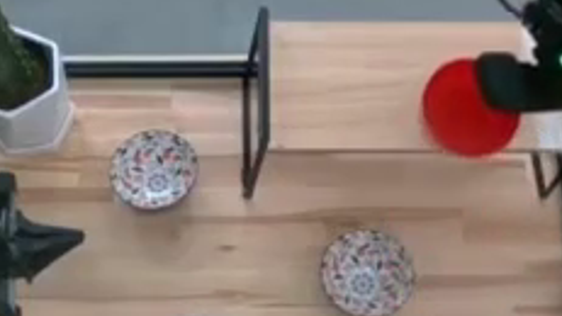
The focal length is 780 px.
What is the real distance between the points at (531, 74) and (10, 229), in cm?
60.0
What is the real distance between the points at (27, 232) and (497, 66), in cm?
54.2
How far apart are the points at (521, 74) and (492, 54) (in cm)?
4.2
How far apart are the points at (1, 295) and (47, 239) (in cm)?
9.0
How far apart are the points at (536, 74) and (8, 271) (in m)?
0.61
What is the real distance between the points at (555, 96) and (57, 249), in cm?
56.9
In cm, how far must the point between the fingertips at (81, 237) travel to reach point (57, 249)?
3.1
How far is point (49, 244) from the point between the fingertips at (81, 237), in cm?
3.8
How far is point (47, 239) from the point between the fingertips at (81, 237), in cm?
3.9
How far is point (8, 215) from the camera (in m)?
0.91
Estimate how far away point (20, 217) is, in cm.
87.7
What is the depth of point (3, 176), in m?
0.91
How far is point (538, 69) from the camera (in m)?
0.82
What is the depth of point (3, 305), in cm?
80.8
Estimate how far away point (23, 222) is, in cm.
87.6
